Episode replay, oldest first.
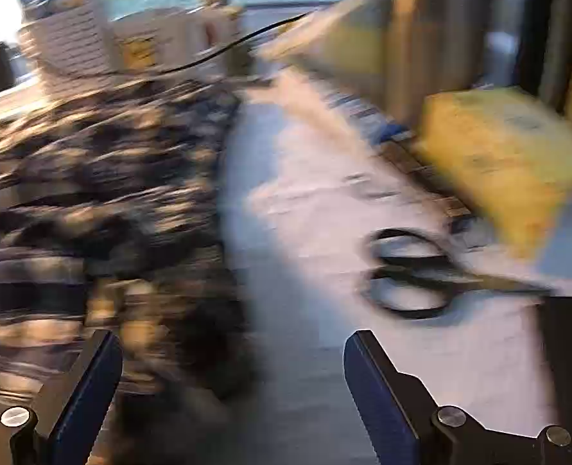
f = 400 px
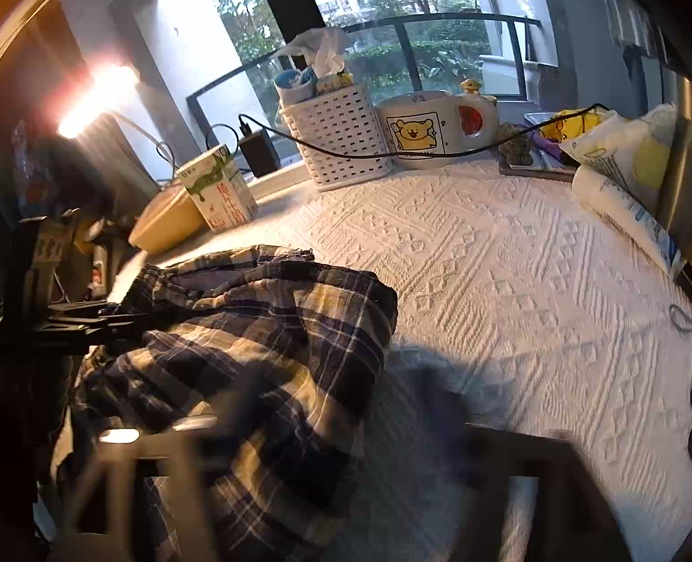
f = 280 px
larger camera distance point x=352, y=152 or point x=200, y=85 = Point x=200, y=85
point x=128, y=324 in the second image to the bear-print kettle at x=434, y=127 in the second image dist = 34 centimeters
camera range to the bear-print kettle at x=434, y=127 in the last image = 25 centimeters
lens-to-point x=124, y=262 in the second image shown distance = 42 centimeters
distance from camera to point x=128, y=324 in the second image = 16 centimeters
